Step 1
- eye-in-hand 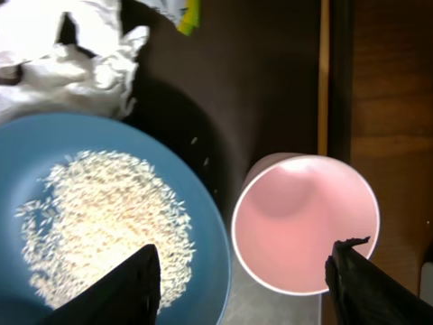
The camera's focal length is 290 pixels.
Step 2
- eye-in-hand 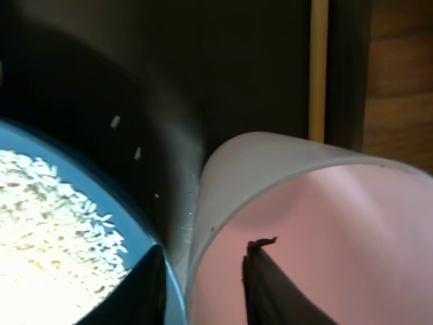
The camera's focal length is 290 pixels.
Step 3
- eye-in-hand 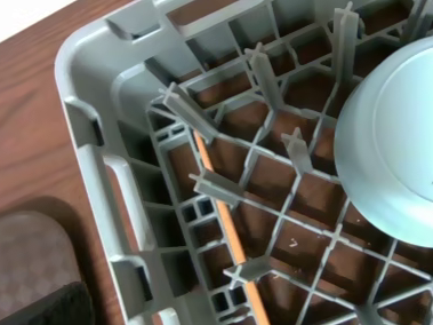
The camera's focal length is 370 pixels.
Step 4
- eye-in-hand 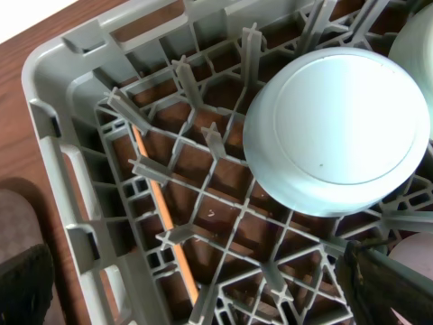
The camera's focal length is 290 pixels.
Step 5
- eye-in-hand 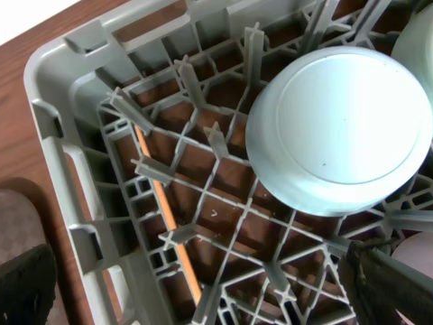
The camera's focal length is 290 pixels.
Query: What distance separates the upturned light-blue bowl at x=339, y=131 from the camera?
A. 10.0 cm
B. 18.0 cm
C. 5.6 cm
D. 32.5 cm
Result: B. 18.0 cm
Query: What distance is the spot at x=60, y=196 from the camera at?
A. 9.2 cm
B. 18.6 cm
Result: B. 18.6 cm
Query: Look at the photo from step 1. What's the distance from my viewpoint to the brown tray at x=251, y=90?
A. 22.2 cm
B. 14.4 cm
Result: A. 22.2 cm
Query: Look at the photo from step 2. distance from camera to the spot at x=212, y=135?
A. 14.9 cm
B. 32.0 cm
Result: A. 14.9 cm
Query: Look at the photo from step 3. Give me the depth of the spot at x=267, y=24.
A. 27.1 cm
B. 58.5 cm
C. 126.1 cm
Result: A. 27.1 cm
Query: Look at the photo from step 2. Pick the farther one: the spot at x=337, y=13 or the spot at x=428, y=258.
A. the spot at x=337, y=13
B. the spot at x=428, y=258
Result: A. the spot at x=337, y=13
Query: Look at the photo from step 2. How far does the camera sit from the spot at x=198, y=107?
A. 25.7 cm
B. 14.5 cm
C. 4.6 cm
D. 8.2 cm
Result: B. 14.5 cm
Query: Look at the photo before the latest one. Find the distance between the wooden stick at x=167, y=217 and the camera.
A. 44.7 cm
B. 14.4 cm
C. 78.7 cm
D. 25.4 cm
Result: D. 25.4 cm
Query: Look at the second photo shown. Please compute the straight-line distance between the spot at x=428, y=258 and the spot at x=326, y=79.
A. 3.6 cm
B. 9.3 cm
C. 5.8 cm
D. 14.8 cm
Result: B. 9.3 cm
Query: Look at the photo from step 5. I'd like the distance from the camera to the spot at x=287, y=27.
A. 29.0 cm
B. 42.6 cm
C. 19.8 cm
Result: A. 29.0 cm
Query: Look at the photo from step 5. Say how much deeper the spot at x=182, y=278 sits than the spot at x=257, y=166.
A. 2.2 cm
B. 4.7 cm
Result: B. 4.7 cm
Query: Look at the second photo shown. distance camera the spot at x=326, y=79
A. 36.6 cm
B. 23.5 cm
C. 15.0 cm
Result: C. 15.0 cm
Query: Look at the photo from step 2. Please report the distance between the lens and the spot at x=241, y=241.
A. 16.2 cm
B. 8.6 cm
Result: A. 16.2 cm
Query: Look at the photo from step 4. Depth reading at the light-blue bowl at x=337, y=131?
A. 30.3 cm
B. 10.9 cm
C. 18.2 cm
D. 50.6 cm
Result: C. 18.2 cm
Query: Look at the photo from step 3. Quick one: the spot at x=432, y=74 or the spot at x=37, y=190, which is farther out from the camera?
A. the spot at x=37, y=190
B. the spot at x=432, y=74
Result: A. the spot at x=37, y=190
